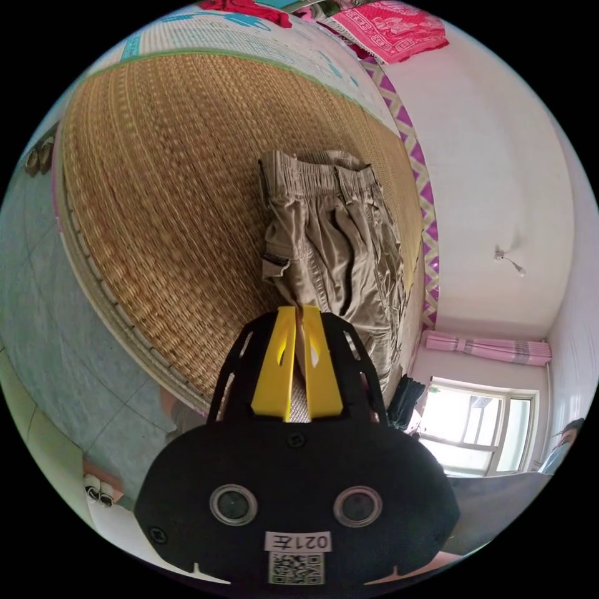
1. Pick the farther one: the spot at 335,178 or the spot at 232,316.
spot at 335,178
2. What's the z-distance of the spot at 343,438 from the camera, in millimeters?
46
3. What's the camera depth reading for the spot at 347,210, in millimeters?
260
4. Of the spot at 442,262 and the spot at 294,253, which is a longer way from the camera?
spot at 442,262
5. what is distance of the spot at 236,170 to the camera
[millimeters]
159
